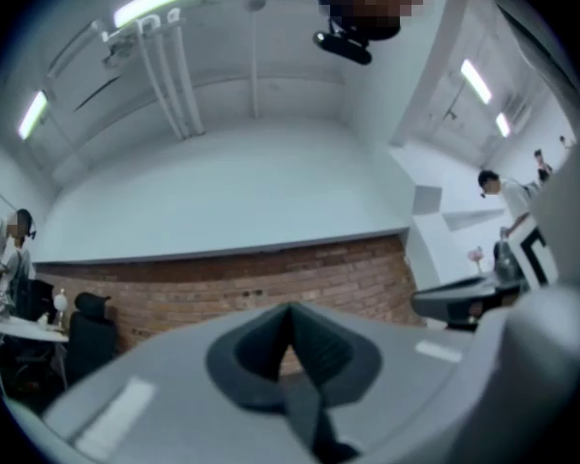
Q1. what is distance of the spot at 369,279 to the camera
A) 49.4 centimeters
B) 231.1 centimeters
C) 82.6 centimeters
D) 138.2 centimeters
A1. C

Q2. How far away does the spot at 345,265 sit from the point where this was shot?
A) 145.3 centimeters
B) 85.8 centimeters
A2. B

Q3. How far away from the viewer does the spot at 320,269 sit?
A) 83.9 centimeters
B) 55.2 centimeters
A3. A

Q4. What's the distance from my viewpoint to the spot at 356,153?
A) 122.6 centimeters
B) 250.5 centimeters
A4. A

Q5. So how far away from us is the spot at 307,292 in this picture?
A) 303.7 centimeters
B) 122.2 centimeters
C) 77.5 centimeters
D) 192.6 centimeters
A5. C

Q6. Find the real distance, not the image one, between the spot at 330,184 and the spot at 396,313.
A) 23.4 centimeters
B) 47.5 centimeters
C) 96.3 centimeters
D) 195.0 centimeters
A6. C

